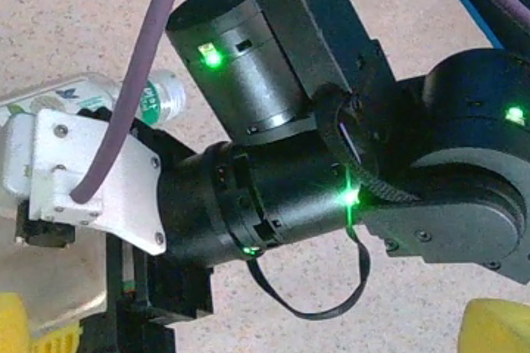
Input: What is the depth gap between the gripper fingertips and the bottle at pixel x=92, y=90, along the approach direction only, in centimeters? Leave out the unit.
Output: 28.7
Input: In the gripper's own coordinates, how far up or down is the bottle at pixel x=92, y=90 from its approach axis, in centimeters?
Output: down by 8.8
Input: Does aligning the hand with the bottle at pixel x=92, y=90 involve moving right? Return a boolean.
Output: false
